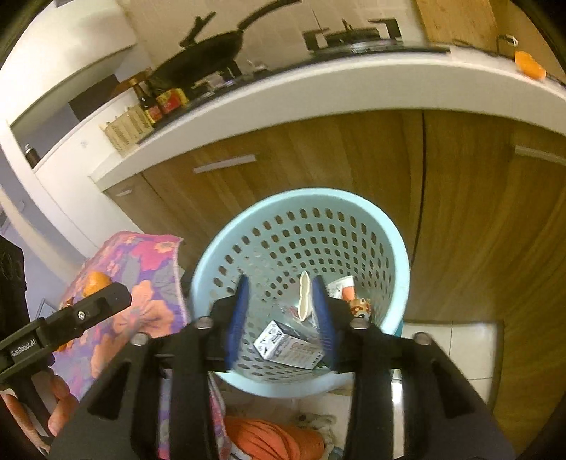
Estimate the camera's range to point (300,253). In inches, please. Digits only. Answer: 16
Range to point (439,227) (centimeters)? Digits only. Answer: 28
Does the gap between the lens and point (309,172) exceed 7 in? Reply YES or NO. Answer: YES
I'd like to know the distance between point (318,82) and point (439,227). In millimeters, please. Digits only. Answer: 279
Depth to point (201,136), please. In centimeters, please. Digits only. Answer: 29
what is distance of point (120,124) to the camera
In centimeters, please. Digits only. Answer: 60
